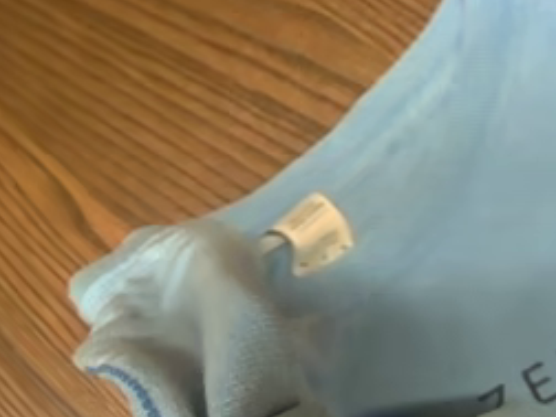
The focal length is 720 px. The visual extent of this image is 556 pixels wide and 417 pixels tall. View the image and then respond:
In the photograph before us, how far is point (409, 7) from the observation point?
293 mm

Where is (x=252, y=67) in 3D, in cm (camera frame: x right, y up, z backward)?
(-1.1, 5.8, -30.1)

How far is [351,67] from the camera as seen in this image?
11.52 inches

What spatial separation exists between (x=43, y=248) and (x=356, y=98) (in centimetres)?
14.6

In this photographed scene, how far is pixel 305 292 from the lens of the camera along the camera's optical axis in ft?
0.899

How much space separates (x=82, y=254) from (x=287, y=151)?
0.097m

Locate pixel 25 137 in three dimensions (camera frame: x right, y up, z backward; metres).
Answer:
(-0.113, 0.032, -0.316)

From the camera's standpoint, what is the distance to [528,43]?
0.277 meters

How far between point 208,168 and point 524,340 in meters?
0.138

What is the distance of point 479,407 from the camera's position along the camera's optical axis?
25.5cm

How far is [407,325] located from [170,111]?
131 millimetres

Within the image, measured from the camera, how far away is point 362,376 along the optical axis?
0.265m

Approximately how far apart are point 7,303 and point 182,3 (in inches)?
5.92

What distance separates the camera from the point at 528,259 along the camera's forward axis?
26.4 cm

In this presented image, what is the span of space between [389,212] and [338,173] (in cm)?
2.5

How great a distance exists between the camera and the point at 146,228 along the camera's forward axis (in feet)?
0.966

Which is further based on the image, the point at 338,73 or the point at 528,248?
the point at 338,73

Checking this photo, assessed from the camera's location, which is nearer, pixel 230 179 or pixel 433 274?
pixel 433 274

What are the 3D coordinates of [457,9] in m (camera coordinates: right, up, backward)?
(0.067, 0.074, -0.283)

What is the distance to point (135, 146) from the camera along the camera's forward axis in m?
0.305

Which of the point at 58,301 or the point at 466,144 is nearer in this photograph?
the point at 466,144
